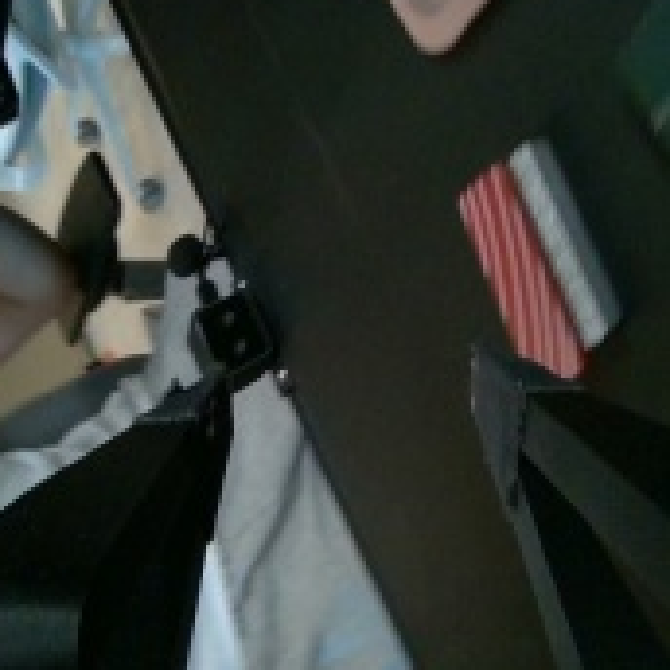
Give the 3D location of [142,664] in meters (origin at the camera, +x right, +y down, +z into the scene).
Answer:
(-0.033, 0.042, 0.105)

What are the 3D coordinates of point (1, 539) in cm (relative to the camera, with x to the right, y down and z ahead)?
(-4.3, 2.0, 7.8)

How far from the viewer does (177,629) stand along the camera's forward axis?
10.9 cm

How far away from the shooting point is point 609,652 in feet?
0.345

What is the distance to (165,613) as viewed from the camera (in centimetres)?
11.0

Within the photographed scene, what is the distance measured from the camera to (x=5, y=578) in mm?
72

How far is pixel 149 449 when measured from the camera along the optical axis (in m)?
0.103

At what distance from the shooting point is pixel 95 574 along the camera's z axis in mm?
73

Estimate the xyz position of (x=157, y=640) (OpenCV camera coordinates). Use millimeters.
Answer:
(-31, 40, 108)

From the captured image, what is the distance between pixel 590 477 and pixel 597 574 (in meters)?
0.026

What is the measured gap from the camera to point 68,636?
70mm

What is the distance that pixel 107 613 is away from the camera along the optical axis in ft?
0.251

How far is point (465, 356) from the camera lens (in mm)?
344
